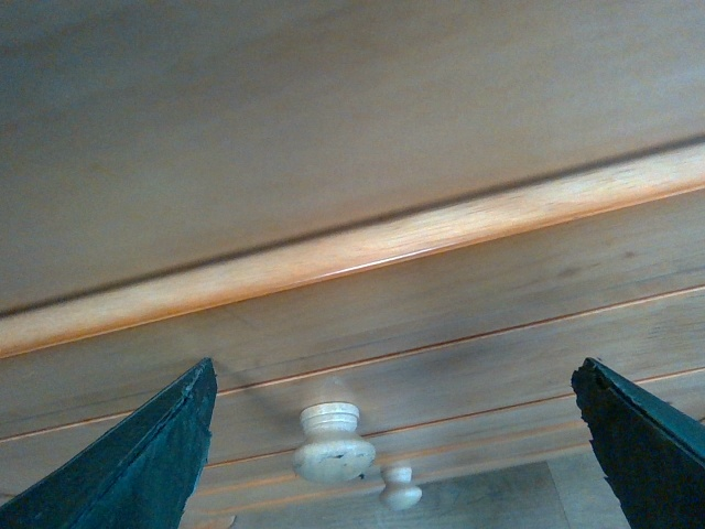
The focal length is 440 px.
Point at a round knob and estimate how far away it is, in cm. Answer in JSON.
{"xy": [334, 456], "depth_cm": 12.2}
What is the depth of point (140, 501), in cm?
7.2
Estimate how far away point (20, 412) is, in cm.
10.8
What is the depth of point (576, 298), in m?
0.10
